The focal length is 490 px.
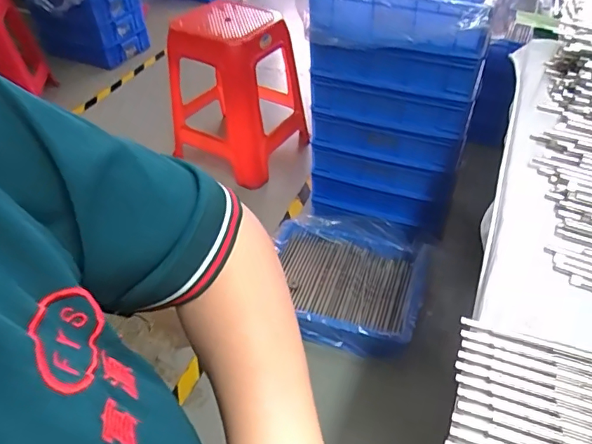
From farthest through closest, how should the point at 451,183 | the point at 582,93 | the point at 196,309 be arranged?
1. the point at 451,183
2. the point at 582,93
3. the point at 196,309

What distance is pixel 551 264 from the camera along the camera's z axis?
422 mm

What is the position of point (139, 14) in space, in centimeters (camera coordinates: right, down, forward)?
(-74.5, -99.9, 240.7)

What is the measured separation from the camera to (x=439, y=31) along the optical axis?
101.1 centimetres

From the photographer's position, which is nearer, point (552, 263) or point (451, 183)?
point (552, 263)

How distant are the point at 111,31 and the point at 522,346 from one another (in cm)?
243.9

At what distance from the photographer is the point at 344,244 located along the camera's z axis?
1.35 meters

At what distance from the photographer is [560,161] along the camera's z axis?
0.52m

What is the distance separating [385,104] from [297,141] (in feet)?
2.39

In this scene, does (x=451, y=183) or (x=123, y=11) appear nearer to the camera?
(x=451, y=183)

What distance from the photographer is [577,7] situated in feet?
2.71

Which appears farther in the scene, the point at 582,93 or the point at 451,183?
the point at 451,183

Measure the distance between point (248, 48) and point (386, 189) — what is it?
2.019 ft

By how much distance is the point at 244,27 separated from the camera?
5.155 feet

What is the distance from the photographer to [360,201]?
1409 mm

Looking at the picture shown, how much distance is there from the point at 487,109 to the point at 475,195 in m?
0.34

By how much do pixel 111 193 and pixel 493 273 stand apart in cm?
31.7

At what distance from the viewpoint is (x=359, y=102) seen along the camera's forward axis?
1.21 m

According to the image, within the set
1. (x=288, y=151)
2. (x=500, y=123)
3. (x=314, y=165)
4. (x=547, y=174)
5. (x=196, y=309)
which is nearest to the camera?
(x=196, y=309)

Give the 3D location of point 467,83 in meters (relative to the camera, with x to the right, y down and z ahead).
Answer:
(0.388, -0.313, 1.062)

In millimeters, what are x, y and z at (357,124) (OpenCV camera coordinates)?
(163, -254, 1256)

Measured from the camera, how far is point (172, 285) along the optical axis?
11.25 inches

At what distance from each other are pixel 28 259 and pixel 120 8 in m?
2.47
